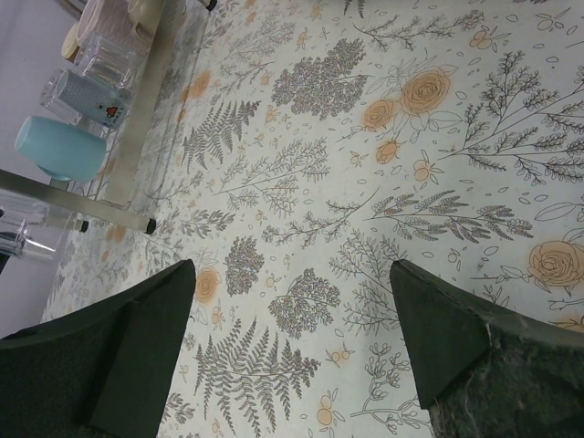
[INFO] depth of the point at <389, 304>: 25.5 centimeters
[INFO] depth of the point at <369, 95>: 32.0 centimeters
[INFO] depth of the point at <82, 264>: 64.1 centimeters
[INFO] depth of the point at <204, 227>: 42.5 centimeters
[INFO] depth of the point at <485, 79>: 25.4 centimeters
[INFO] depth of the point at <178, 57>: 62.0 centimeters
